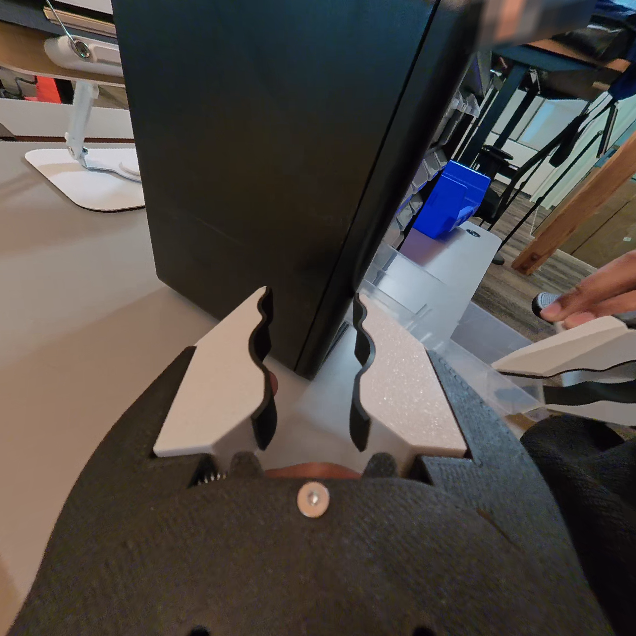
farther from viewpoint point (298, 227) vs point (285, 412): point (285, 412)
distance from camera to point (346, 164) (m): 0.112
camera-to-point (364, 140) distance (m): 0.104
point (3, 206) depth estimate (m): 0.262
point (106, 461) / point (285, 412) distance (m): 0.145
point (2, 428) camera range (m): 0.146
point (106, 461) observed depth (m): 0.060
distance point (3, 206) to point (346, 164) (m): 0.357
